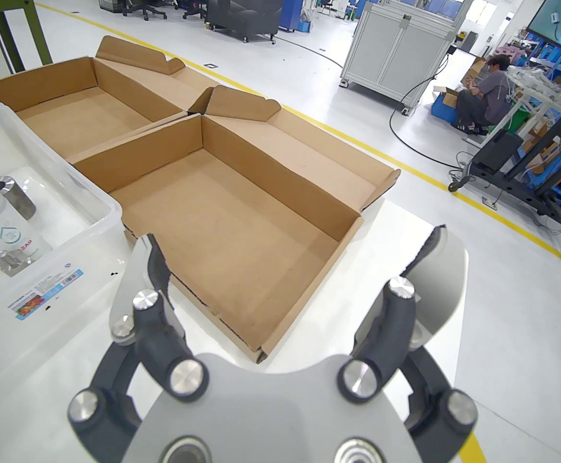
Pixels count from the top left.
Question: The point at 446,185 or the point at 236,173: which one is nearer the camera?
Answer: the point at 236,173

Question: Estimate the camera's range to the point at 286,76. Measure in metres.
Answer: 2.49 meters

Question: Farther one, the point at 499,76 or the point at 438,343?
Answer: the point at 499,76

